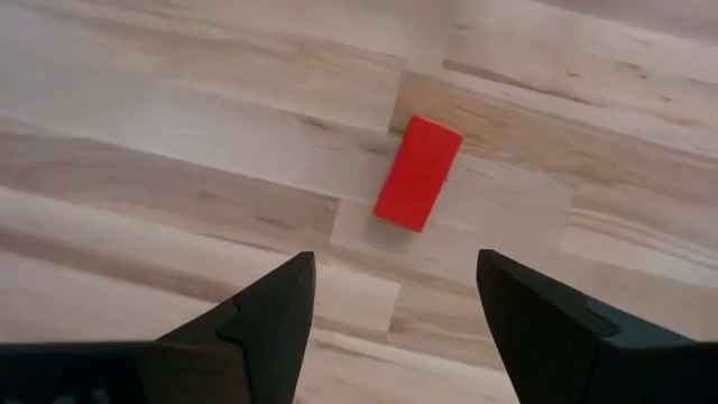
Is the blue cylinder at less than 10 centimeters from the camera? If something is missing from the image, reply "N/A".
N/A
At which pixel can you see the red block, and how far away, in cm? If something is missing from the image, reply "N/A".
(417,172), 20.5 centimeters
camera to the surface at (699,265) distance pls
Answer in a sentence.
Seen from the camera, the surface at (699,265) lies at a depth of 22.7 centimeters.
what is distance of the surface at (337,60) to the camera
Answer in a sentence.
From where the picture was taken, the surface at (337,60) is about 21.3 centimeters away.
